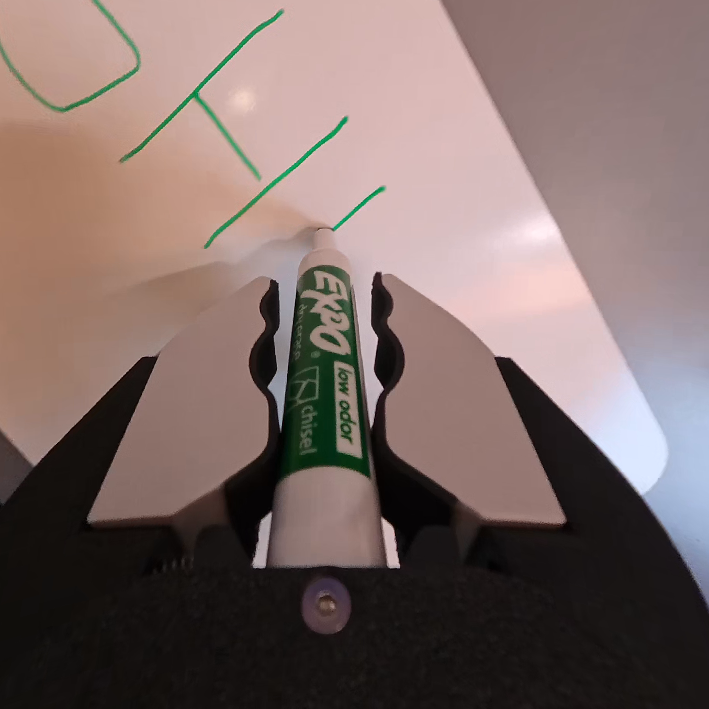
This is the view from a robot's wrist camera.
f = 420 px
Operator: How far back from the lens is pixel (313, 209)? Answer in cm. Round it. Just the number.
Robot: 15
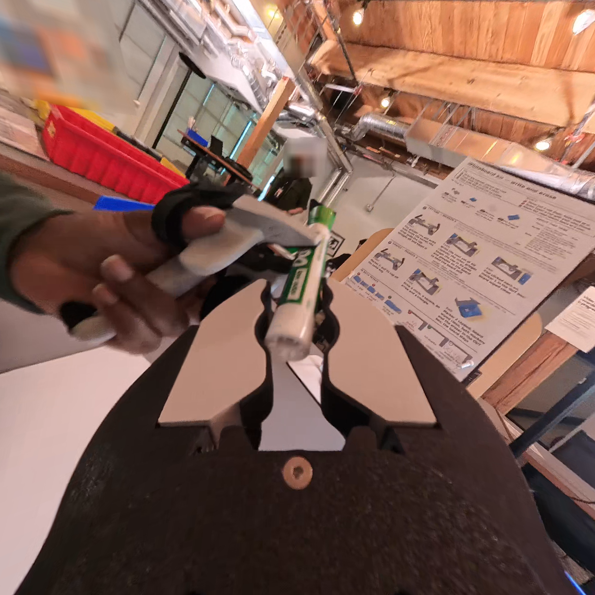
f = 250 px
Operator: How far back from the lens is pixel (258, 105)? Answer in cm. Round it. Just the number.
Robot: 481
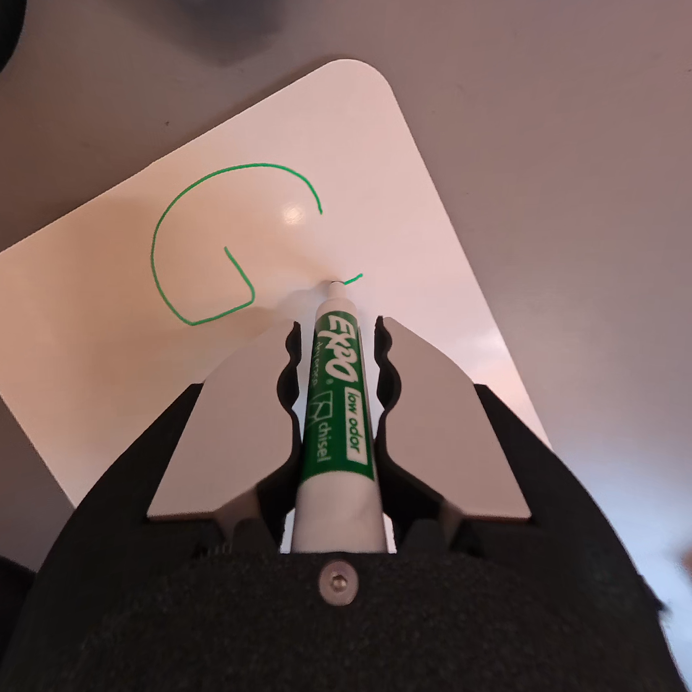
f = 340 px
Operator: How far back from the lens is pixel (633, 96)? Answer in cm. Round it. Just the number.
Robot: 15
